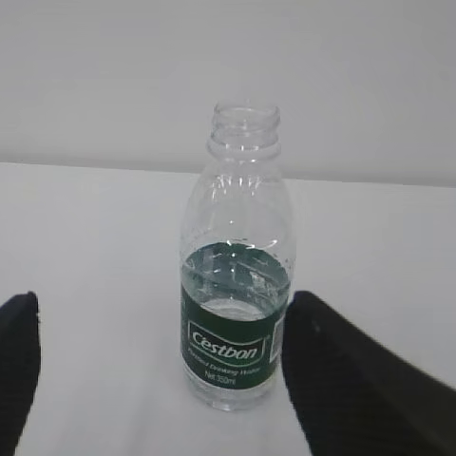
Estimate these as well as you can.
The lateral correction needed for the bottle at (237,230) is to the right.
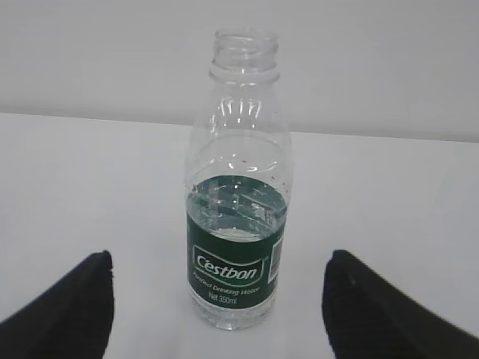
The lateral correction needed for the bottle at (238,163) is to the right.
